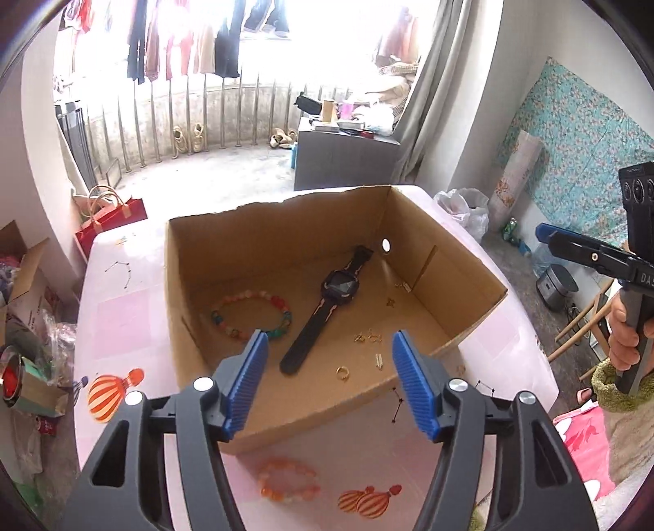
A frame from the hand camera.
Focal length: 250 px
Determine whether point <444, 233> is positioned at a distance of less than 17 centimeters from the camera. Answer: no
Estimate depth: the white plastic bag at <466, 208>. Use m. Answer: 1.314 meters
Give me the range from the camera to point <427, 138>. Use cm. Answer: 141.7 centimeters
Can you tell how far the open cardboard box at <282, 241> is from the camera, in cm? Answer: 31.0 centimeters
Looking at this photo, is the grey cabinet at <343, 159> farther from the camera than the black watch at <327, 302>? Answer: yes
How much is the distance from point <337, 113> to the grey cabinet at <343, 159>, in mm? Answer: 360 millimeters
